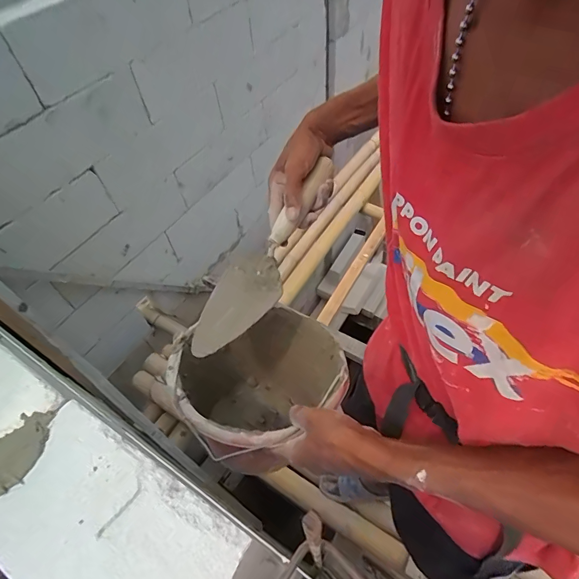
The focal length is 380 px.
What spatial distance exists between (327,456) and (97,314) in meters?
1.238

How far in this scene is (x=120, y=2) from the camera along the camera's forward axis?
111.7 centimetres

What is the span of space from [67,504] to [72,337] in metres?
1.197

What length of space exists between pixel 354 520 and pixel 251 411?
26.80 inches

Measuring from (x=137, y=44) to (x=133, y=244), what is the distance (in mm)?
645

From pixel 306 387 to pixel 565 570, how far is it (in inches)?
14.97

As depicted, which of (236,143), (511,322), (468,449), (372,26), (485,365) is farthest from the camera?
(372,26)

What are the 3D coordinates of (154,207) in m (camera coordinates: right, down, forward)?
(-0.512, -0.310, 1.443)

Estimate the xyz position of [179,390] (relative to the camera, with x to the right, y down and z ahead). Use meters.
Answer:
(-0.135, 0.125, 0.470)

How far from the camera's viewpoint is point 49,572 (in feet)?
0.789

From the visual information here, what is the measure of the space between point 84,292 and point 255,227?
3.036 ft

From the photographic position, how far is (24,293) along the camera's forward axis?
1091mm

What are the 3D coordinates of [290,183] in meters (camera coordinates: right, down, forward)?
(0.002, -0.138, 0.495)

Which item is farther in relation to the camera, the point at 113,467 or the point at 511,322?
the point at 113,467

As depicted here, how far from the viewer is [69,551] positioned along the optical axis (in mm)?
247

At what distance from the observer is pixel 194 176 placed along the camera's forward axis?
1572 millimetres

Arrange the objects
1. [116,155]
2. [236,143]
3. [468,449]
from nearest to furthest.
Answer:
[468,449] < [116,155] < [236,143]

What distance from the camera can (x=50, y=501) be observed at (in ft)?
0.870

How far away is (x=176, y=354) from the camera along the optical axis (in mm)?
515

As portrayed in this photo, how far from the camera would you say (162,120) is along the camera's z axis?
1366 millimetres

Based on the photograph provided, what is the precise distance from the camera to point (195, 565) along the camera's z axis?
0.785 ft

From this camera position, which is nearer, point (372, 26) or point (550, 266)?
point (550, 266)

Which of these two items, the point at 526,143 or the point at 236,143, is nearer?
the point at 526,143
